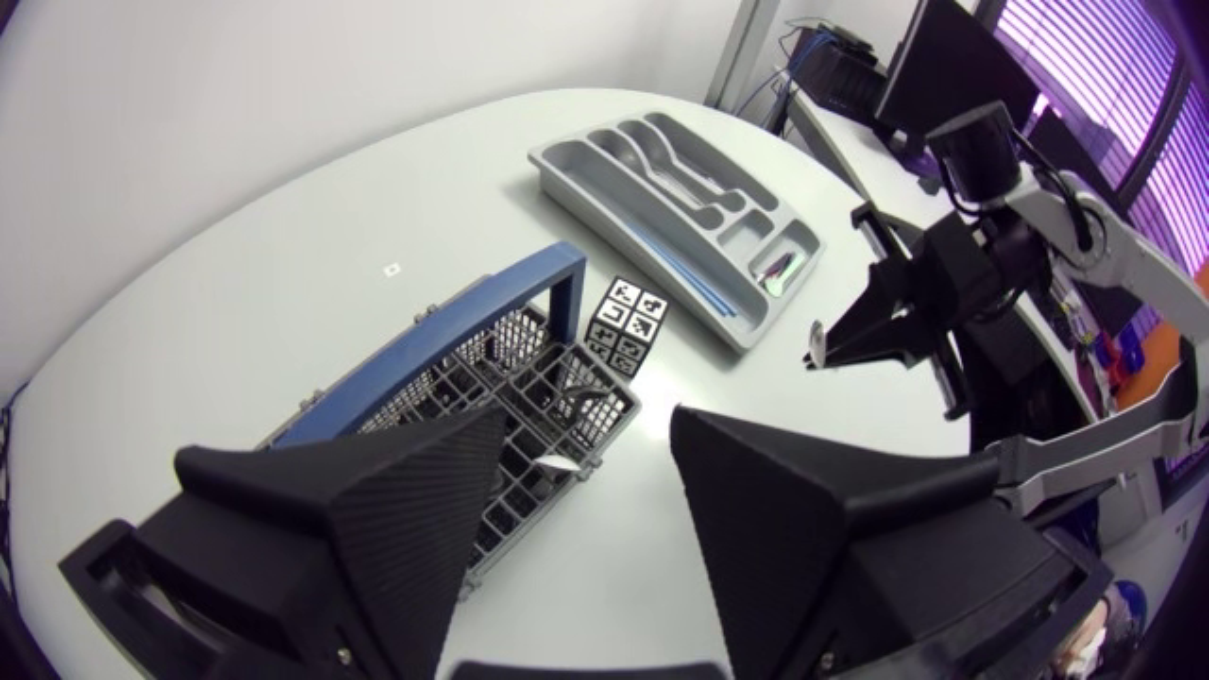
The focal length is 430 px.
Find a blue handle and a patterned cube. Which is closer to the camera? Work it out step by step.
Blue handle: pixel (552, 267), depth ≈ 20.5 cm
Patterned cube: pixel (628, 320), depth ≈ 38.3 cm
Comparison: 20.5 < 38.3
Answer: blue handle
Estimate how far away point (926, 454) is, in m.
0.41
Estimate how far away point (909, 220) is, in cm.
77.4
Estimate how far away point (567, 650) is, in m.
0.26
